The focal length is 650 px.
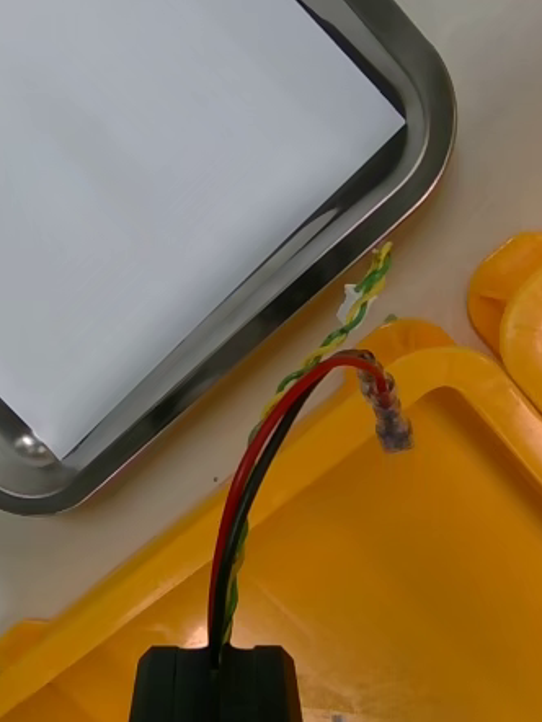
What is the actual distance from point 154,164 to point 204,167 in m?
0.021

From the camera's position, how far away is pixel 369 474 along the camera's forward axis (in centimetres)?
30.5

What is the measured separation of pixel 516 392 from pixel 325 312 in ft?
0.292

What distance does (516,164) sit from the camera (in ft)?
0.869

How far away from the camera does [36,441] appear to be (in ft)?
0.967

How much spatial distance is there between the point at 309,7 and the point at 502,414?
0.535 ft

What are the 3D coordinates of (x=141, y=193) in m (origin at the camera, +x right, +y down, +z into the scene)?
(-0.054, -0.070, 0.263)

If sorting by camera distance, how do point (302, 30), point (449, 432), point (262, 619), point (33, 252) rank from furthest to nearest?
point (262, 619), point (449, 432), point (33, 252), point (302, 30)

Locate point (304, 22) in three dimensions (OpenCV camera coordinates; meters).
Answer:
(0.012, -0.128, 0.241)

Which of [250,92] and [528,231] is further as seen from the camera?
[528,231]

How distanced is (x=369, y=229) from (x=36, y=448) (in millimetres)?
179

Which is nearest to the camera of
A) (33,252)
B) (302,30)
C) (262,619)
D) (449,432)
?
(302,30)

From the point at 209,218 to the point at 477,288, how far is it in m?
0.115

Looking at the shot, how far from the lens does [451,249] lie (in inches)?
10.85

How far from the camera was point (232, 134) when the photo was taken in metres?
0.255

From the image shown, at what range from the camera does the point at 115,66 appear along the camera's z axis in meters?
0.248

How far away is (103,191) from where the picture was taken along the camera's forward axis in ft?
0.864

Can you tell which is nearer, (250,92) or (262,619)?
(250,92)

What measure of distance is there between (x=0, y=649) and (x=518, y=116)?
1.162 feet

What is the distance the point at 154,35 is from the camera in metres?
0.245

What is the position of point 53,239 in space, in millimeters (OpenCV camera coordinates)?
(-94, -52, 270)

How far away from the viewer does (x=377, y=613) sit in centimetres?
32.8
